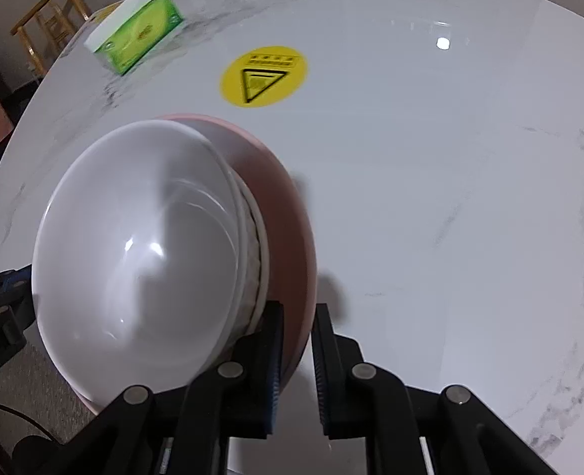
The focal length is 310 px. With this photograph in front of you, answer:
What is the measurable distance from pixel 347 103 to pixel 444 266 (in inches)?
6.82

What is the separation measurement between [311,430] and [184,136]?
218 millimetres

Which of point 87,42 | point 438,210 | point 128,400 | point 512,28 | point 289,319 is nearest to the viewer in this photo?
point 128,400

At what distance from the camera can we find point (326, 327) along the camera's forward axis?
0.10 meters

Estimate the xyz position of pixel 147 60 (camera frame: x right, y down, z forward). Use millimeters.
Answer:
(-217, -263, 367)

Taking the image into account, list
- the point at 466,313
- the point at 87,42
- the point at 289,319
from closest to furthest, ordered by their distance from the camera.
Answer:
the point at 289,319 → the point at 466,313 → the point at 87,42

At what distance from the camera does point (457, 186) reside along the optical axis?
0.754 feet

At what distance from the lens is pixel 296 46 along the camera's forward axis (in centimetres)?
30.9

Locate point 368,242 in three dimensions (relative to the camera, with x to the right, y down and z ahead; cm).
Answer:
(5.9, 0.4, 23.4)

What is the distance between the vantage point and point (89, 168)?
0.12 m

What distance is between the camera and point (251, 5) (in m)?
0.36

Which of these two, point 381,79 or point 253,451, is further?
point 381,79

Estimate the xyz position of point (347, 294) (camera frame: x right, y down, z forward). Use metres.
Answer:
(0.042, 0.043, 0.227)

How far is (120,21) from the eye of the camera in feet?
1.04

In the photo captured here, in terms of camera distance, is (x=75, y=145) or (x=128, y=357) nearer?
(x=128, y=357)

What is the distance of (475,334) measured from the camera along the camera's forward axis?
0.646 ft

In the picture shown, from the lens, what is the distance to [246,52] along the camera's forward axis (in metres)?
0.32

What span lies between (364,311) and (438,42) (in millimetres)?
308

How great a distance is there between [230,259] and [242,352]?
0.06 m

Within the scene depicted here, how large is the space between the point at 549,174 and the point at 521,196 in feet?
0.16

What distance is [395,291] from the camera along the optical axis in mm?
220

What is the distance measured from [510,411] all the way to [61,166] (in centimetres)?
59.0

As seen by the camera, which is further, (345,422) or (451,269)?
(451,269)
